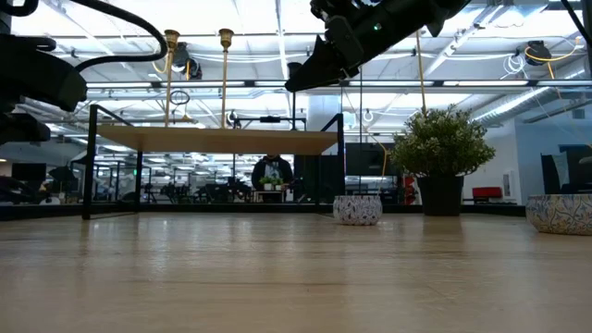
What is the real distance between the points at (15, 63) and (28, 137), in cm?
12.2
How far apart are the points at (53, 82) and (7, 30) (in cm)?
8.0
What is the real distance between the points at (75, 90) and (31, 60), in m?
0.037
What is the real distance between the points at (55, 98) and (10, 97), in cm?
5.6
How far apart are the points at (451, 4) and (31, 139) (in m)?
0.522
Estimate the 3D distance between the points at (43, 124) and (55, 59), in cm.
10.5
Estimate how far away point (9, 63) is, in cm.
23.5
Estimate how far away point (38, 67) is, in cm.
24.0
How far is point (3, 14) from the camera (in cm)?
25.9
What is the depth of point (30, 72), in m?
0.238
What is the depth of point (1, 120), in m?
0.289
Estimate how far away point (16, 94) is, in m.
0.270
